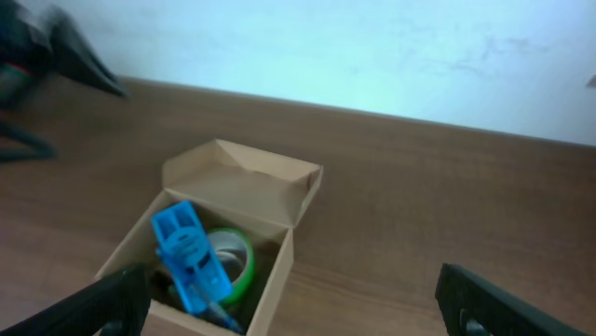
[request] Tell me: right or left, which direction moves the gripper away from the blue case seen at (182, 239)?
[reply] Right.
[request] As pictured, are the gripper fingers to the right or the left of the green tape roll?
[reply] Right.
